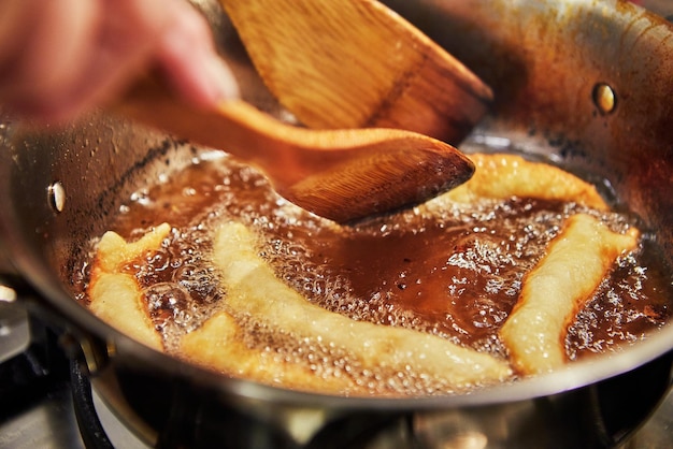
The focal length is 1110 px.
Q: Compute the norm of the vector from the wooden spoon near (313,155) to the fried dough strip near (337,327).
A: Approximately 83 mm.
Q: Need to know if the wooden spoon near (313,155) is further from the camera than the point at (458,358). True or false?
A: true
Q: Is it the point at (461,240) or the fried dough strip near (337,327) that's farther from the camera?
A: the point at (461,240)
Q: How far is the point at (633,32) from the point at (461,240)?
A: 119 mm
Q: camera to the point at (633,32) distance pls
A: The point at (633,32) sits about 483 mm away.
Q: What distance separates the point at (142,144) from the camera?
A: Close to 511 mm.
Q: How far is the point at (142,144) located from the point at (458,358)?
A: Roughly 201 mm.
